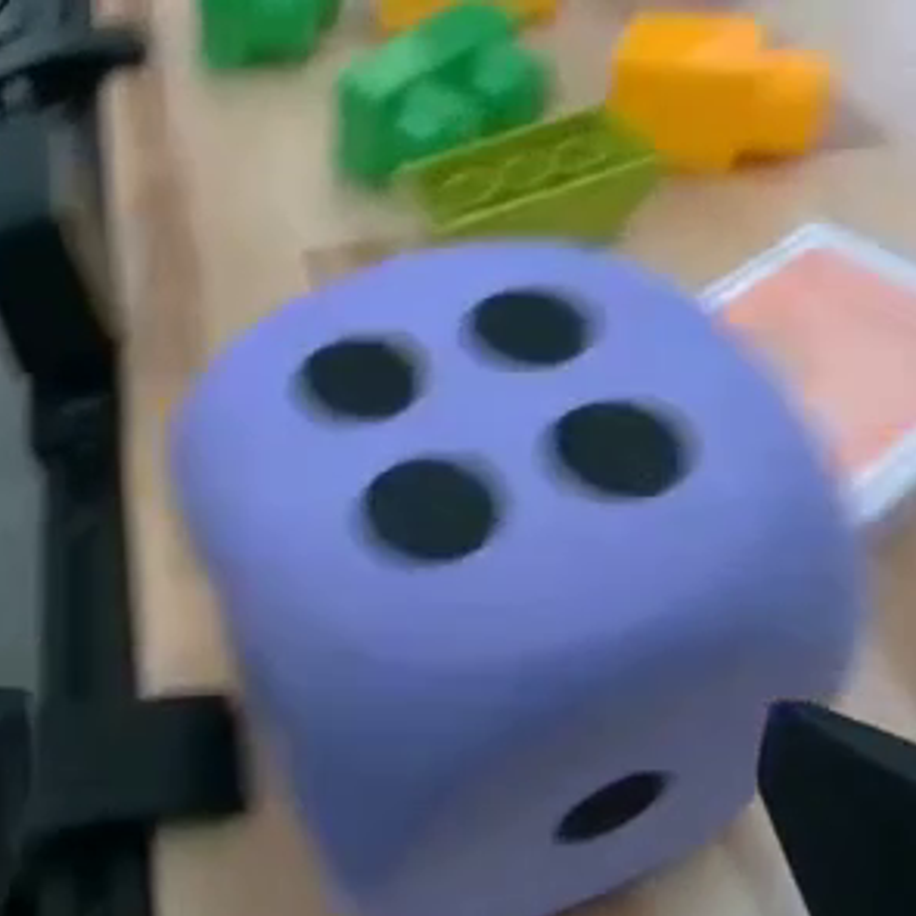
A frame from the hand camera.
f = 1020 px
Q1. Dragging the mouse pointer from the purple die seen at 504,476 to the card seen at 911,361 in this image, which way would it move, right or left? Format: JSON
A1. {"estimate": "right"}

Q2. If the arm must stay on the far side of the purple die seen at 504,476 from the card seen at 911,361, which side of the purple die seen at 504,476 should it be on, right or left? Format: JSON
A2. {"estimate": "left"}

